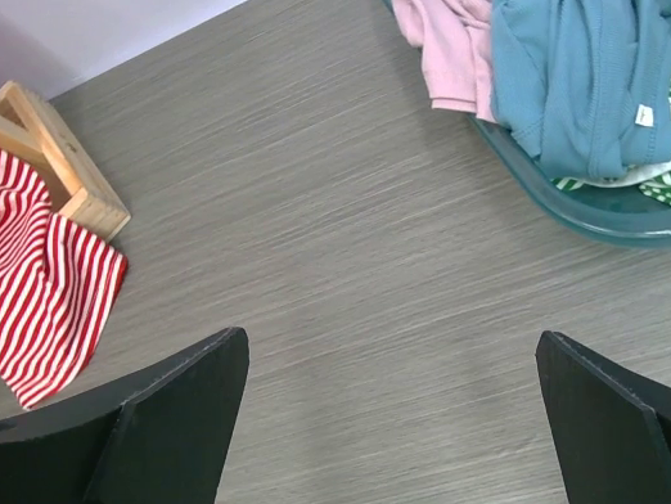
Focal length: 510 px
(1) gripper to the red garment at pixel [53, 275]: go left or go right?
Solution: Left.
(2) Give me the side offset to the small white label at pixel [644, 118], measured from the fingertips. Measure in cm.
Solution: Right 14.6 cm.
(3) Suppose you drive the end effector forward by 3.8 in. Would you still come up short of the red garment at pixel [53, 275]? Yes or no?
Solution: Yes.
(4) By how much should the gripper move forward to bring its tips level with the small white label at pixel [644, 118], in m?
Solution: About 0.181 m.
